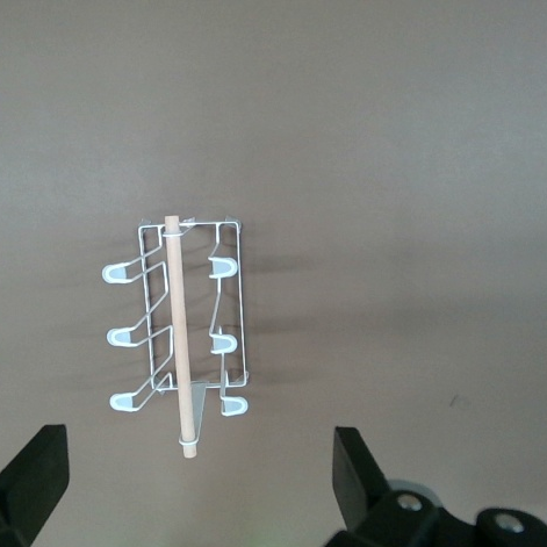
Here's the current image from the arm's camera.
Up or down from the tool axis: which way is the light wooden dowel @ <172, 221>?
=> up
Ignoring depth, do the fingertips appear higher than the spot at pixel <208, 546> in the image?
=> yes
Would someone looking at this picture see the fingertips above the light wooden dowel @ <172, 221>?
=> no
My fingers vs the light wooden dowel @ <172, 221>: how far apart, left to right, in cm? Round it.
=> left: 4 cm
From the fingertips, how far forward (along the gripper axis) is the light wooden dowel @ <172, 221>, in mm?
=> 271 mm
